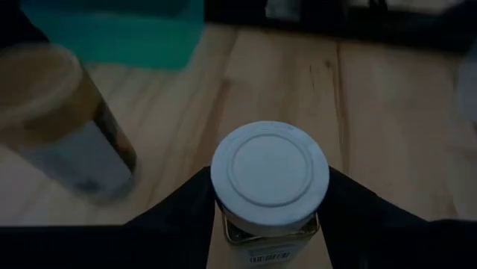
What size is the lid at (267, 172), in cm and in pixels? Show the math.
Physical size ≈ 4.3 cm
Opposite edges: (211, 167), (328, 179)
Size in the image = sqrt((328 - 211)^2 + (179 - 167)^2) = 118 px
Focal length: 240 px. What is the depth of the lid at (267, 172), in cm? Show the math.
Depth = focal length * physical size / size in the image = 240 * 4.3 / 118 = 8.7 cm
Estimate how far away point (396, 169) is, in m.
0.22
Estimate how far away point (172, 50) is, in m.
0.28
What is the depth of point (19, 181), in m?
0.21
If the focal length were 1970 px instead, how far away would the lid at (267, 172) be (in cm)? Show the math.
Depth = focal length * physical size / size in the image = 1970 * 4.3 / 118 = 71.8 cm
